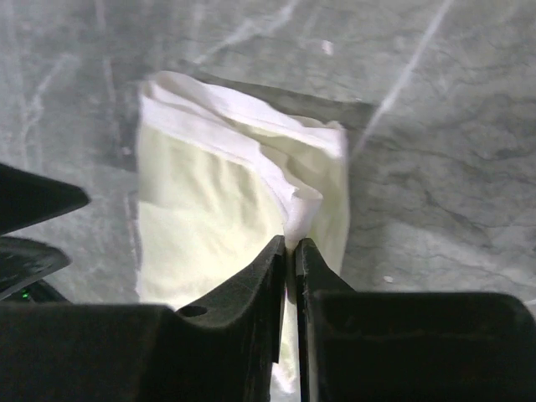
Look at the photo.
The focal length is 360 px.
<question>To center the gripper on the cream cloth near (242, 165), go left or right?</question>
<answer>left</answer>
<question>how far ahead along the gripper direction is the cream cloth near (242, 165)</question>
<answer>0.051 m</answer>
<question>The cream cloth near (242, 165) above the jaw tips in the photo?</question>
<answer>yes</answer>
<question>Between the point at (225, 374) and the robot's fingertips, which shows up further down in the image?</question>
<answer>the point at (225, 374)</answer>
